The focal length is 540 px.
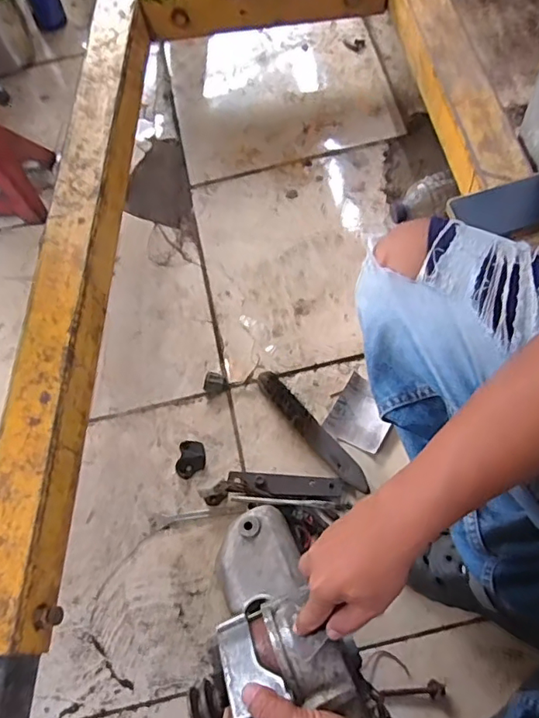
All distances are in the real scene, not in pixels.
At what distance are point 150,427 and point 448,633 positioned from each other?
509mm

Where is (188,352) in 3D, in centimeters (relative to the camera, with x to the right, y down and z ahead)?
(-12.3, -0.4, 87.2)

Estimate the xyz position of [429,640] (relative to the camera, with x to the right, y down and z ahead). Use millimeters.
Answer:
(202, 356, 632)

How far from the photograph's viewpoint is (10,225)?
3.498 ft

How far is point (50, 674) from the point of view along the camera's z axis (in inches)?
26.51

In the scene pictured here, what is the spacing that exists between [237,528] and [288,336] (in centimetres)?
33.5

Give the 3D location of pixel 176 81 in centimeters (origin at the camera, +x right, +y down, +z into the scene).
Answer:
(-17.5, -53.1, 116.9)

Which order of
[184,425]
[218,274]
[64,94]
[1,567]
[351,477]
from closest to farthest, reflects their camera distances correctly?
[1,567], [351,477], [184,425], [218,274], [64,94]

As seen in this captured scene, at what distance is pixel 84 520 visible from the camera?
76.9 centimetres

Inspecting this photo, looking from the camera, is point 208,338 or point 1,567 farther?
point 208,338

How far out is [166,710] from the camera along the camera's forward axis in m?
0.639

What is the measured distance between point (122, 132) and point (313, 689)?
2.679 feet

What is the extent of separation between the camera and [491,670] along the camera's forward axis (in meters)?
0.603

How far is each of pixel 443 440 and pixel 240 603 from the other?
0.385 metres

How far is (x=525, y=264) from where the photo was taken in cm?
43.7

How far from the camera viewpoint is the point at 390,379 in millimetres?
486

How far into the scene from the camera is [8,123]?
115.1 centimetres

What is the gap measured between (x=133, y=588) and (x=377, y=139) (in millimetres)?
863

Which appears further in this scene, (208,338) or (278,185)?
(278,185)

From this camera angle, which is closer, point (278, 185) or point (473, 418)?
point (473, 418)

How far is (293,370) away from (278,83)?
60.8cm

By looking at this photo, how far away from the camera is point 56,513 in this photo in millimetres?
636

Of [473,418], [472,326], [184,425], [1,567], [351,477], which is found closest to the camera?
[473,418]
